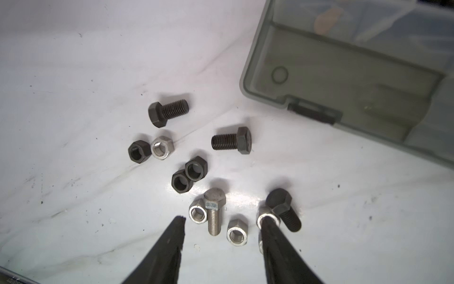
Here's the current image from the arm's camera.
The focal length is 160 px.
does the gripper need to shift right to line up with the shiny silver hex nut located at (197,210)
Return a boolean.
false
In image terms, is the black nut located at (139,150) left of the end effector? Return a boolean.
true
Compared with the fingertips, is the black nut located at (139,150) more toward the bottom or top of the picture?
The black nut located at (139,150) is nearer the top of the picture than the fingertips.
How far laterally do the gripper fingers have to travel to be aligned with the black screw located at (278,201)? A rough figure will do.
For the black screw located at (278,201): 5 cm to the right.
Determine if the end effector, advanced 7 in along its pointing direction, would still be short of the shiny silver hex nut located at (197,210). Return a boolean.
false
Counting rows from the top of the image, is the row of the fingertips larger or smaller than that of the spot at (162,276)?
The row number is smaller for the fingertips.
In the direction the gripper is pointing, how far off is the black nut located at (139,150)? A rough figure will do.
Around 11 cm to go.
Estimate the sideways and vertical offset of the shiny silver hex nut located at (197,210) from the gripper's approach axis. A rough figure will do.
The sideways and vertical offset from the gripper's axis to the shiny silver hex nut located at (197,210) is 3 cm to the left and 8 cm down.
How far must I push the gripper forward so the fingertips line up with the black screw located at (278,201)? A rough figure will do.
That'd be 5 cm.
